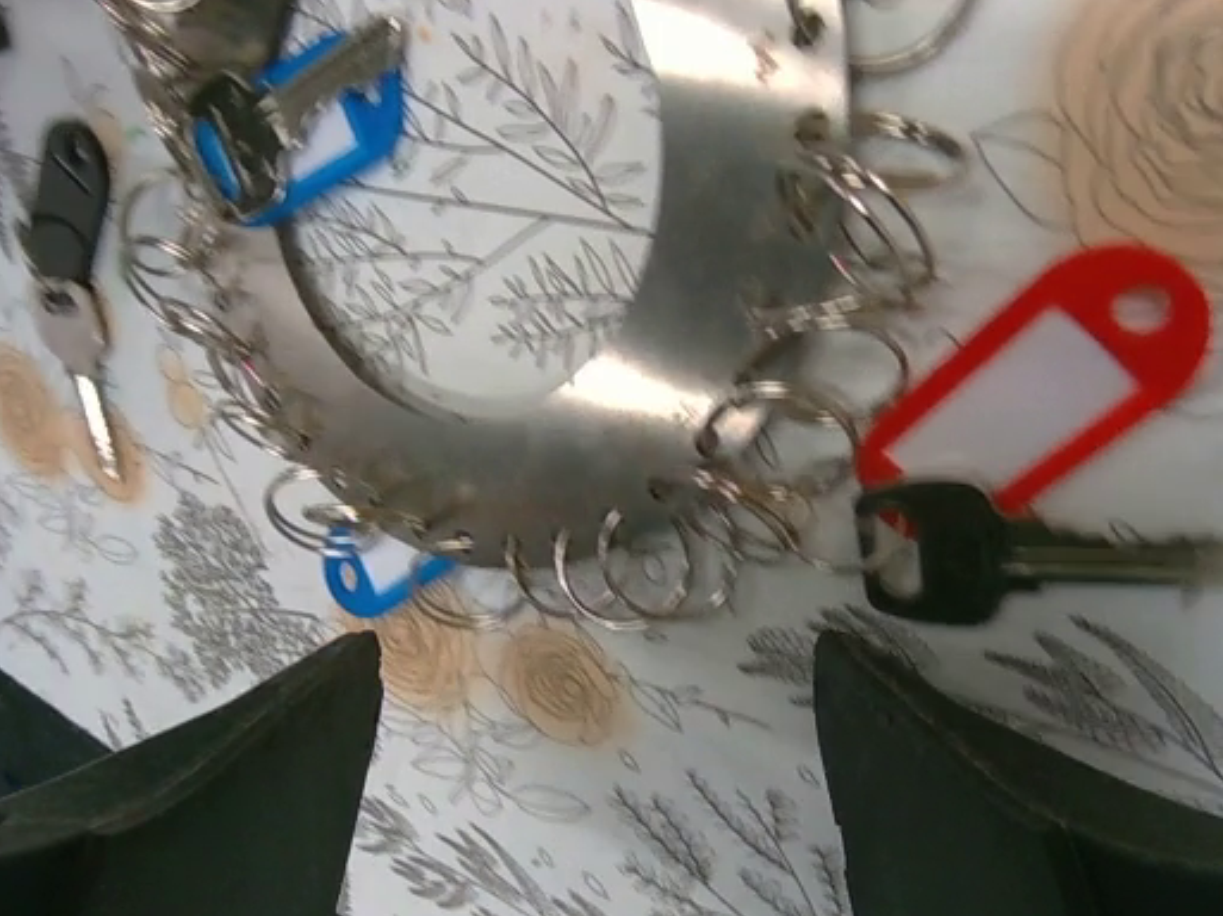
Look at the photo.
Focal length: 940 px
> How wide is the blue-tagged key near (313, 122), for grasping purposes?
2.4 centimetres
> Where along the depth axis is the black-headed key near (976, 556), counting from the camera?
13.0 centimetres
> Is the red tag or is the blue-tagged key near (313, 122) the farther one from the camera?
the blue-tagged key
